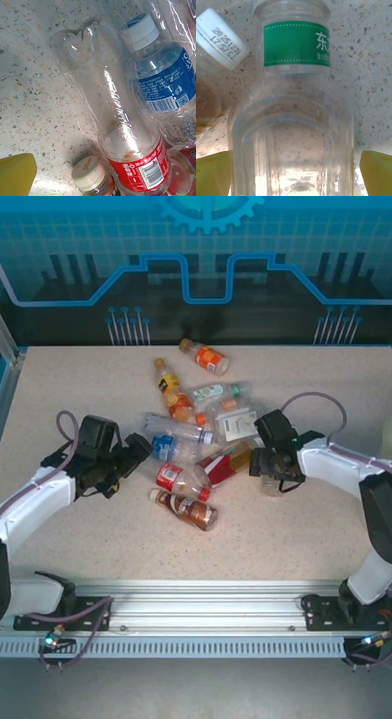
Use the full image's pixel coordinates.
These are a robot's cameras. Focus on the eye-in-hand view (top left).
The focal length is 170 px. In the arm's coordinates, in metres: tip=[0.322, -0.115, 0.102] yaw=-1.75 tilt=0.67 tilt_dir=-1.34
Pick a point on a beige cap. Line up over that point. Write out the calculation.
Beige cap: at (91, 175)
Where the gripper would land: (65, 119)
Error right in the image ≈ 0.011 m
Error up in the image ≈ -0.051 m
Image right, in the arm's axes = (cos(yaw), sin(yaw)) = (cos(-1.75), sin(-1.75)) = (-0.178, -0.984)
Image up, in the arm's axes = (-sin(yaw), cos(yaw)) = (0.984, -0.178)
Move = error right * image right + error up * image up = 0.011 * (-0.178, -0.984) + (-0.051) * (0.984, -0.178) = (-0.052, -0.002) m
Goal = tip + move = (0.322, -0.115) + (-0.052, -0.002) = (0.270, -0.117) m
Length of the move = sqrt((-0.052)^2 + (-0.002)^2) = 0.052 m
Lined up before moving (within 0.02 m)? 0.052 >= 0.02, so no
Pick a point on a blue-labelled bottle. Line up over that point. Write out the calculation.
Blue-labelled bottle: at (168, 84)
Where the gripper would land: (65, 119)
Error right in the image ≈ 0.077 m
Error up in the image ≈ 0.034 m
Image right, in the arm's axes = (cos(yaw), sin(yaw)) = (cos(-1.75), sin(-1.75)) = (-0.178, -0.984)
Image up, in the arm's axes = (-sin(yaw), cos(yaw)) = (0.984, -0.178)
Move = error right * image right + error up * image up = 0.077 * (-0.178, -0.984) + 0.034 * (0.984, -0.178) = (0.020, -0.082) m
Goal = tip + move = (0.322, -0.115) + (0.020, -0.082) = (0.342, -0.197) m
Length of the move = sqrt(0.020^2 + (-0.082)^2) = 0.084 m
Lined up before moving (within 0.02 m)? 0.084 >= 0.02, so no
